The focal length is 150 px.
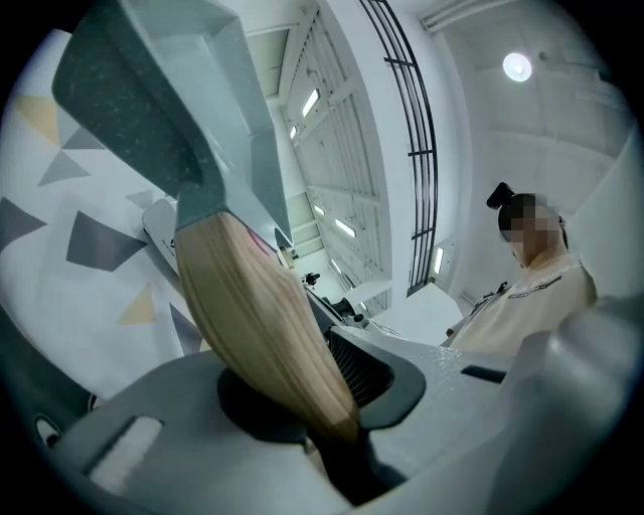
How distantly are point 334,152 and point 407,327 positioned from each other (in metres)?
3.405

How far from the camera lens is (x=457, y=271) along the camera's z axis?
2.818m

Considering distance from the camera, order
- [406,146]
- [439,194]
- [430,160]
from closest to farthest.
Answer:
[406,146]
[430,160]
[439,194]

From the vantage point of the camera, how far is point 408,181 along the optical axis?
58.24 inches

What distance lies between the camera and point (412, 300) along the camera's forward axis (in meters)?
2.622

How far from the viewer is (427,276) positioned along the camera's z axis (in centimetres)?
269.1

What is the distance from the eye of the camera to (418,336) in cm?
225.6

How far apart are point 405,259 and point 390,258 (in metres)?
0.264

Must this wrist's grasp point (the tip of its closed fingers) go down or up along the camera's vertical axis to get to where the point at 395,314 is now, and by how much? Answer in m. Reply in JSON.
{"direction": "down", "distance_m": 1.017}

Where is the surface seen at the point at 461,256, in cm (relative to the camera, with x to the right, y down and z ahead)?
(302.1, 0.8, 261.0)

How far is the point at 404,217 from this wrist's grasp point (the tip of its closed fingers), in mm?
1963

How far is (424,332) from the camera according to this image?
227.0cm

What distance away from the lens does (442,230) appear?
235.1cm

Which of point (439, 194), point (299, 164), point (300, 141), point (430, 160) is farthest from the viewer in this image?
point (299, 164)

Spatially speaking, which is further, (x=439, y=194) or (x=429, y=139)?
(x=439, y=194)

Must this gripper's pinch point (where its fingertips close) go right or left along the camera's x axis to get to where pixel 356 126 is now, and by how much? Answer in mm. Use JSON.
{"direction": "right", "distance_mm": 436}

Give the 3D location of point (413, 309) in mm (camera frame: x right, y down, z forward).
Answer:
(1718, 995, 2529)

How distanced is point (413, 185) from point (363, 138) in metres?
0.867

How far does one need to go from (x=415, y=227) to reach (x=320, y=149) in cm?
247.1

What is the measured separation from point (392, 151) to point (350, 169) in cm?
105.7

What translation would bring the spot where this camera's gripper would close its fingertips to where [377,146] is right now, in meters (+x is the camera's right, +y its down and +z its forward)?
(0.546, -1.147, 1.148)

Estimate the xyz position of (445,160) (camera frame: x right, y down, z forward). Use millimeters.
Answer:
(1837, -1437, 1662)

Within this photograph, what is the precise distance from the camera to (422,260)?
2.401 metres

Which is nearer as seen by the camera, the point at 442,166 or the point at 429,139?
the point at 429,139

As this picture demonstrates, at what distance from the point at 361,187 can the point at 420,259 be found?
5.161 feet

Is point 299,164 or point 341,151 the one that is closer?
point 341,151

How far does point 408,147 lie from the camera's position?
1.415 m
